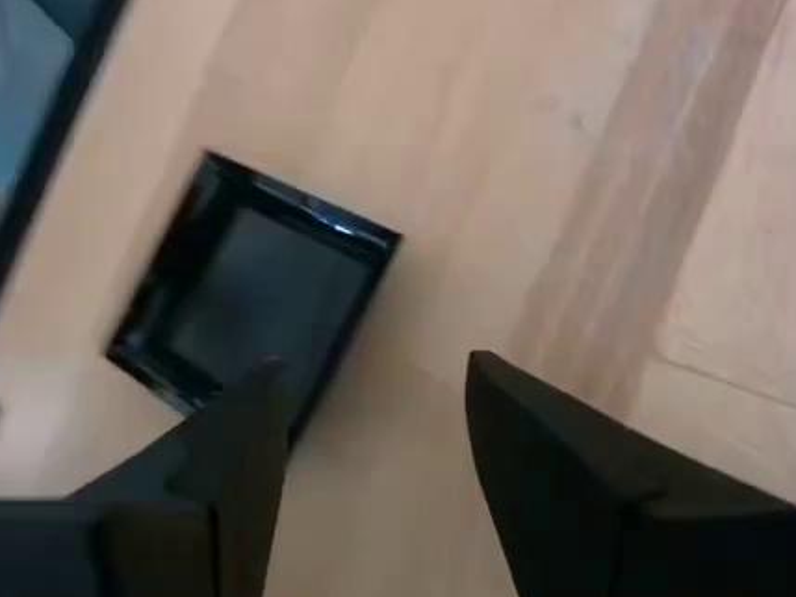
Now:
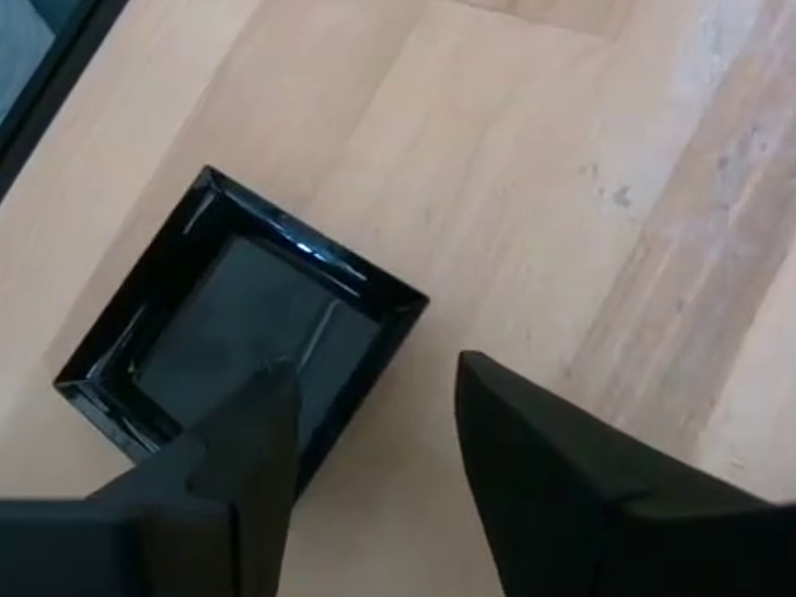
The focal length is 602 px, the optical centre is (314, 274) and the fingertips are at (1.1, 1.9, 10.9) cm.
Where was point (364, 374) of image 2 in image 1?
[353, 315]
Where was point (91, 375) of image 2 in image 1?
[133, 344]
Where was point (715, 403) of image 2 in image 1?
[671, 296]
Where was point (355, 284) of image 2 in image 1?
[343, 234]
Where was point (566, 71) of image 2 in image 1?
[520, 14]
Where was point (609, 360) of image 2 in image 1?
[575, 272]
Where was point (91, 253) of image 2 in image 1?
[121, 242]
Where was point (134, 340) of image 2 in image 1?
[167, 309]
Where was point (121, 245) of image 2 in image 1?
[142, 233]
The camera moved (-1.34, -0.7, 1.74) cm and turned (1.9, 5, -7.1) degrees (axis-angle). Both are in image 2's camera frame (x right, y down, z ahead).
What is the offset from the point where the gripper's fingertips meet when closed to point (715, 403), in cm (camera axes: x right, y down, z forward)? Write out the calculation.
Same point in image 1: (671, 296)
Lens distortion: small
With the camera's turn undone = (671, 296) rotated by (-1.9, -5, 7.1) degrees = (598, 353)
Parallax in x = 598 - 715 = -117 px
Pixels from centre = 598 - 314 = 284 px
Depth = (focal length × move right - pixels from centre × move ahead) / parallax = (602 × (-1.34) - 284 × 1.74) / (-117) = (-806.68 - 494.16) / (-117) = -1300.84 / (-117) = 11.1 cm
Right of the camera = (x - centre x) × depth / focal length = (715 - 314) × 11.1 / 602 = 7.4 cm
Down from the camera = (y - centre y) × depth / focal length = (403 - 274) × 11.1 / 602 = 2.4 cm
Offset = (right, down, depth) - fingertips = (7.4, 2.4, 11.1) - (1.1, 1.9, 10.9) = (6.3, 0.5, 0.2) cm
Is that point where the fingertips would close? no
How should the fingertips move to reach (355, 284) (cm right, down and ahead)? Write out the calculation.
Same point in image 1: (343, 234)
Lens distortion: small
With the camera's turn undone = (343, 234) rotated by (-1.9, -5, 7.1) degrees = (294, 255)
Parallax in x = 294 - 355 = -61 px
Pixels from centre = 294 - 314 = -20 px
Depth = (focal length × move right - pixels from centre × move ahead) / parallax = (602 × (-1.34) - (-20) × 1.74) / (-61) = (-806.68 - (-34.8)) / (-61) = -771.88 / (-61) = 12.7 cm
Right of the camera = (x - centre x) × depth / focal length = (355 - 314) × 12.7 / 602 = 0.9 cm
Down from the camera = (y - centre y) × depth / focal length = (284 - 274) × 12.7 / 602 = 0.2 cm
Offset = (right, down, depth) - fingertips = (0.9, 0.2, 12.7) - (1.1, 1.9, 10.9) = (-0.2, -1.7, 1.8) cm
Is that point where the fingertips would close? no
